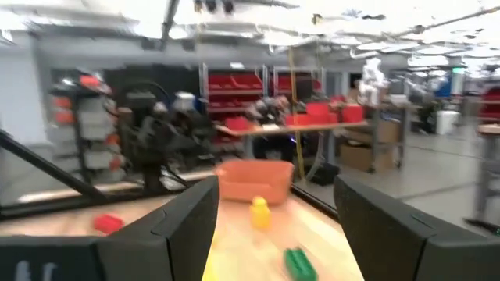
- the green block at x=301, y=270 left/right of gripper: right
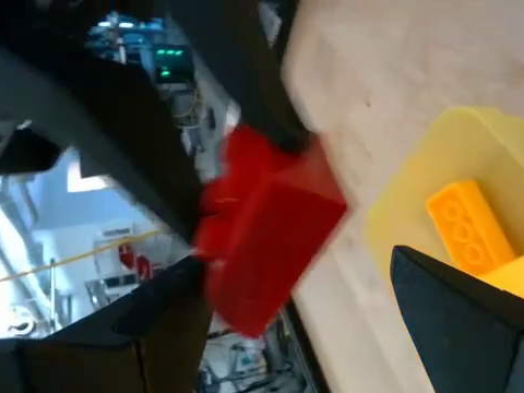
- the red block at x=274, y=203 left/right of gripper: left
